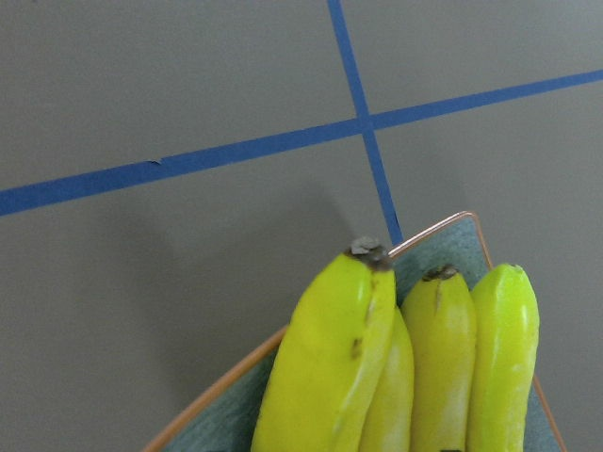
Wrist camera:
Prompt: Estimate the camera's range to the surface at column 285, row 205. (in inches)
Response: 9.7 inches

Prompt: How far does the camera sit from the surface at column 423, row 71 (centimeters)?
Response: 30.8 centimeters

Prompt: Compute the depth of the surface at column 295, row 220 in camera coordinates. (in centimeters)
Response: 24.8 centimeters

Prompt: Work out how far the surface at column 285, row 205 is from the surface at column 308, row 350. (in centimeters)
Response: 10.8 centimeters

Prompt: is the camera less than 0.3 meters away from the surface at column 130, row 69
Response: Yes

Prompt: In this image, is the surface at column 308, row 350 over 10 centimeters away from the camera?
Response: Yes

